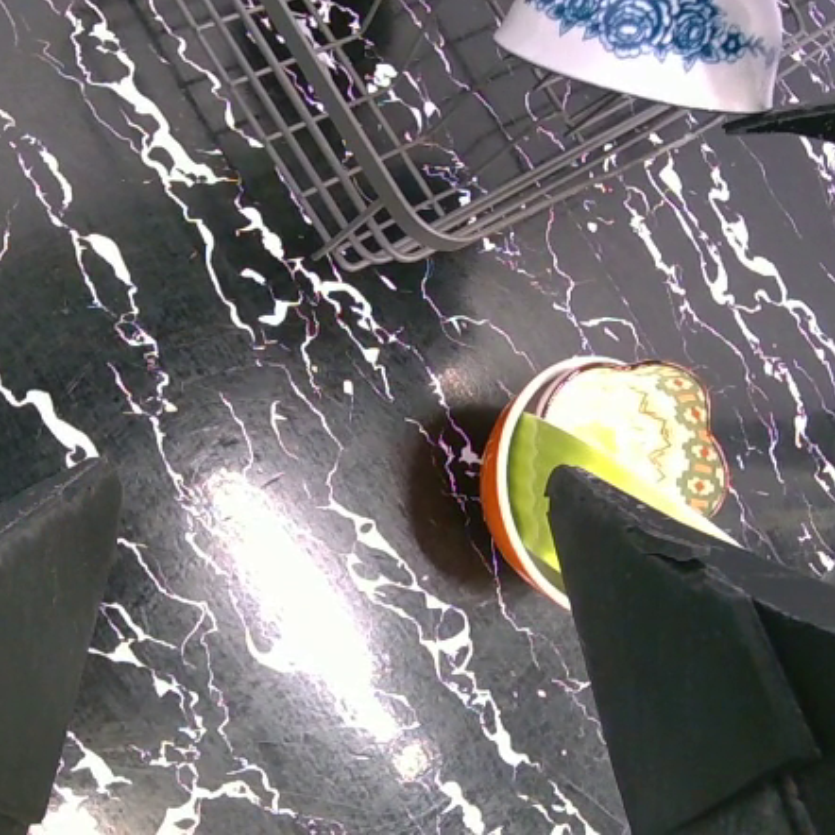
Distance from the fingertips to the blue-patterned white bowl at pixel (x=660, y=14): 21.9 centimeters.
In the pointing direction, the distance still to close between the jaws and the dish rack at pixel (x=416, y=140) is 27.4 centimeters.
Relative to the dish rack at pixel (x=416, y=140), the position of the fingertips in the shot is lower.
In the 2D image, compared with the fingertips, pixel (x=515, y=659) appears lower.
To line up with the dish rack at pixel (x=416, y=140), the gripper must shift right.
